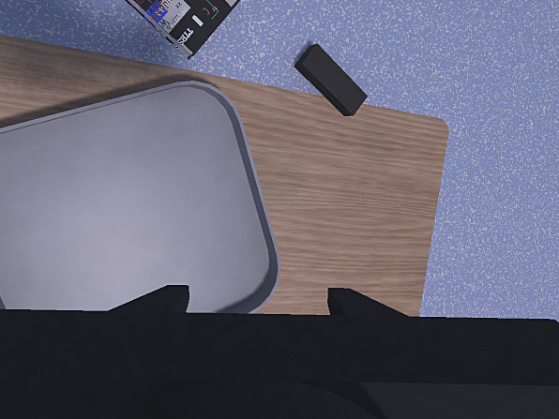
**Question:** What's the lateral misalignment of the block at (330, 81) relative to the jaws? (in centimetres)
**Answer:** 6.4 cm to the right

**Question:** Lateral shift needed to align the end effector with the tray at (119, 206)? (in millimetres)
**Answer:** 116 mm to the left

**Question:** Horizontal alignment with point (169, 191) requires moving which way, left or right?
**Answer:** left

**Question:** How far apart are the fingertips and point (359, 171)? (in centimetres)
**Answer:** 34.0 cm

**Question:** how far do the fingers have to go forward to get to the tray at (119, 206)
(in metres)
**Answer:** 0.237 m

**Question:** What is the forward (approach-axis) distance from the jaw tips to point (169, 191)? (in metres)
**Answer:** 0.252 m

